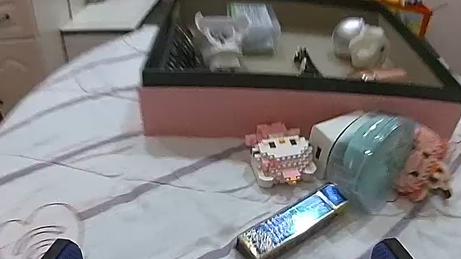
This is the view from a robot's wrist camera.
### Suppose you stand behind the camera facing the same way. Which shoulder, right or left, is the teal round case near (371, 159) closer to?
Right

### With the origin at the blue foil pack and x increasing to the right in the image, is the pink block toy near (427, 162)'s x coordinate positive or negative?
Positive

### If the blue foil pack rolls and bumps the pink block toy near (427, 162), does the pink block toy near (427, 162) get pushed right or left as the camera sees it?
Right

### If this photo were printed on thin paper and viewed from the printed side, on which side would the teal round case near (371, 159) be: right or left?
Right

